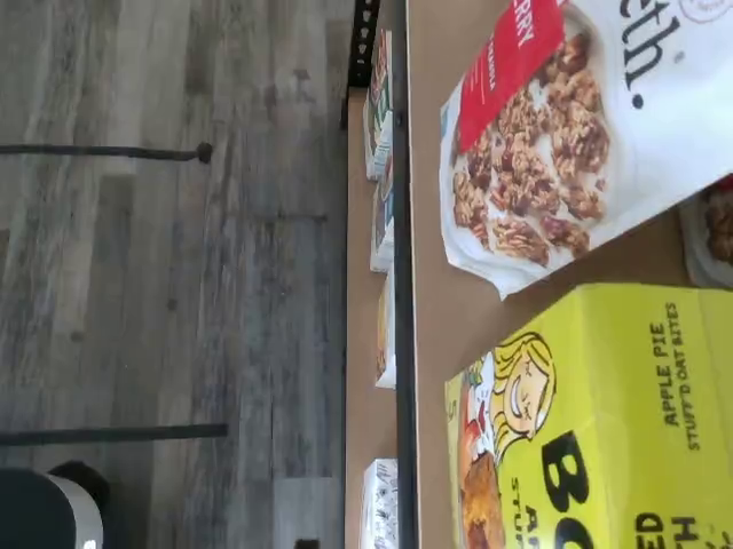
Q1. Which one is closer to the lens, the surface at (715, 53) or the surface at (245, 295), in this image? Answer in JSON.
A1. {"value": "surface at (715, 53)"}

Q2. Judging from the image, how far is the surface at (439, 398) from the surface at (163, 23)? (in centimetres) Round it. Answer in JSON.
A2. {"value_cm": 114}

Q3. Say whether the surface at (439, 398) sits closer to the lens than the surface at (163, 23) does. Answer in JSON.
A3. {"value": true}

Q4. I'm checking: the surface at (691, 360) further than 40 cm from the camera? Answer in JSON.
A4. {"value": false}

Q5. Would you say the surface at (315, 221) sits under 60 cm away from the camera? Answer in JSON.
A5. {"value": false}

